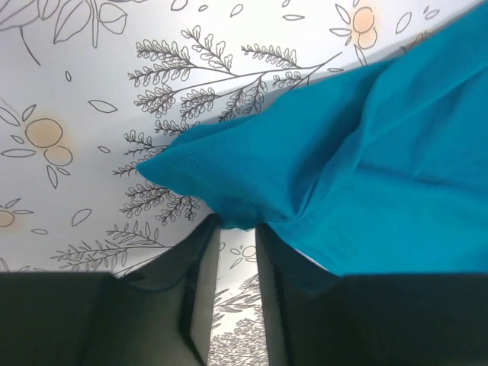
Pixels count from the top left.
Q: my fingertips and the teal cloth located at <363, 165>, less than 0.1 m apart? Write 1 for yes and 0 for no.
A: 1
